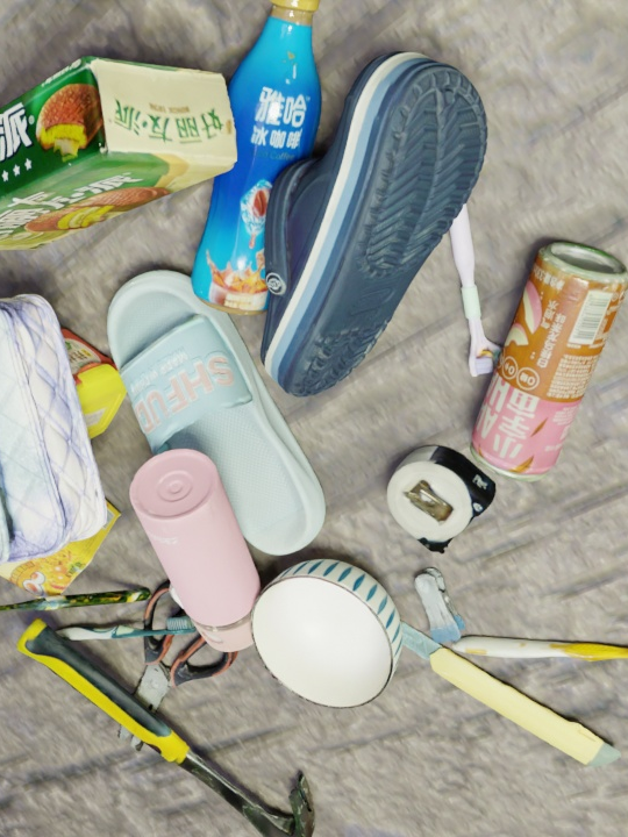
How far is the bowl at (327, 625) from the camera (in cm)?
82.9
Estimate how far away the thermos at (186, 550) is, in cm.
82.3
